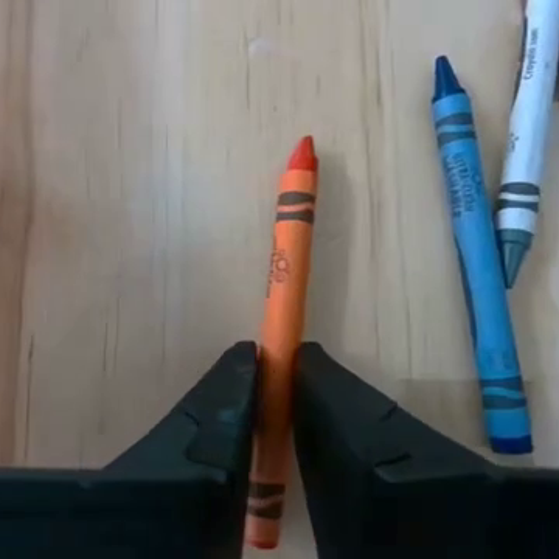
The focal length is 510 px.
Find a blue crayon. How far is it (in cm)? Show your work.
Position in the image: (500, 382)
Edges: (445, 58), (512, 453)
Apparent span = √((512 - 445)² + (453 - 58)²) = 401 px
Physical span ≈ 7.8 cm
Distance from the camera = focal length · physical span / apparent span = 510 · 7.8 / 401 = 9.9 cm
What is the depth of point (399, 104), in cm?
10.2
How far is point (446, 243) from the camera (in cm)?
10.0
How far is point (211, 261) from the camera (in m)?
0.097
